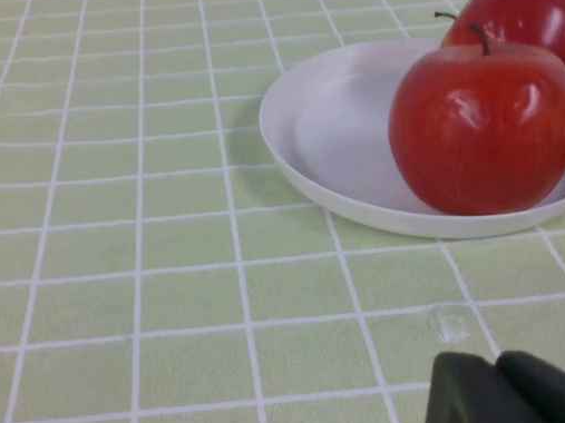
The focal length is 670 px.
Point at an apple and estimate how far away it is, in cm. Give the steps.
Pixel: (486, 118)
Endpoints: (453, 214), (513, 43)
Size in pixels = √((513 − 453)² + (214 − 43)²) = 181 px
Actual size ≈ 8.2 cm
Depth = focal length × actual size / size in pixels = 670 × 8.2 / 181 = 30.4 cm
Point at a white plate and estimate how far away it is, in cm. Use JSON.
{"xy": [324, 111], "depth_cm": 41.2}
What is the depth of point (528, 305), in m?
0.287
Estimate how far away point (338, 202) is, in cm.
32.4
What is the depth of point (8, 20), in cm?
55.3
